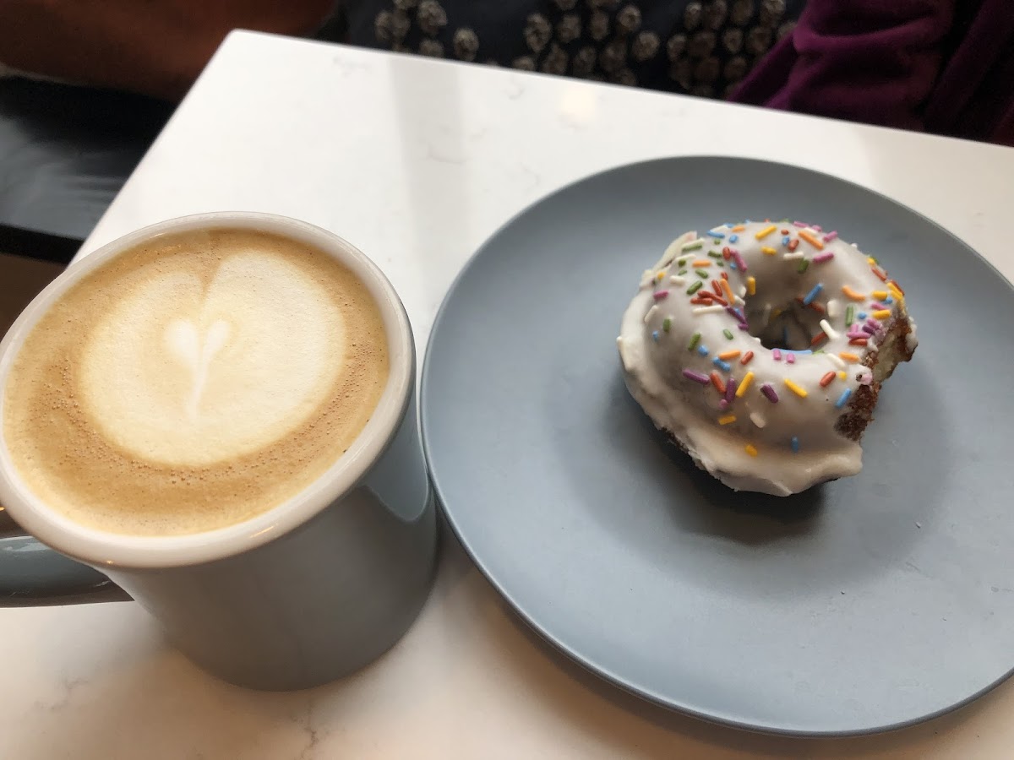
> Using depth, how far is the spot at pixel x=640, y=631 from the donut near x=765, y=350?
~93 mm
> What is the distance between the camera and the donut near x=765, y=350?
~312 mm
> Depth-wise, which is further back, the spot at pixel x=640, y=631 or the spot at pixel x=1010, y=164?
The spot at pixel x=1010, y=164
> How far is the spot at pixel x=100, y=442 from me, looking through this camera?
~239 mm
> What is the depth value of the spot at pixel x=282, y=428?
~240 mm
> Not the pixel distance, the real one: how far is the spot at pixel x=1010, y=164 from the spot at pixel x=100, y=442?
~324 mm
